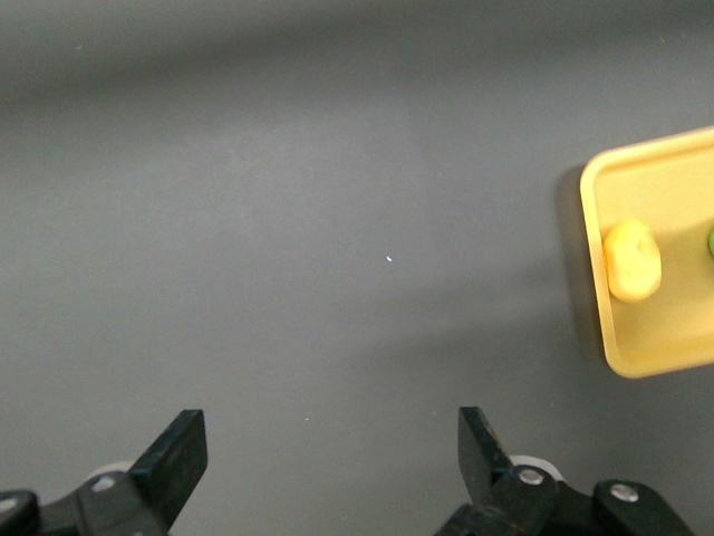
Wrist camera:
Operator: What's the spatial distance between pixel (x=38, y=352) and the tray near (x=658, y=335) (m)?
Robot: About 0.767 m, straight-line.
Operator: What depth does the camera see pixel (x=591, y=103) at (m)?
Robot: Around 0.494 m.
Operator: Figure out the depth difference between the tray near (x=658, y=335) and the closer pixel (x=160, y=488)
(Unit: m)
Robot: Close to 0.409 m.
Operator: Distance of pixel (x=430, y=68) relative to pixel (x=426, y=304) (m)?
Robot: About 0.272 m.
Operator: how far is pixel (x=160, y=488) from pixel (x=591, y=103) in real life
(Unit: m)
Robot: Around 0.556 m.
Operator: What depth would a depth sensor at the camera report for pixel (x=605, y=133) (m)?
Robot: It's about 0.498 m away.
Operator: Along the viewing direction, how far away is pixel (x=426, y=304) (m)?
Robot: Depth: 0.524 m.
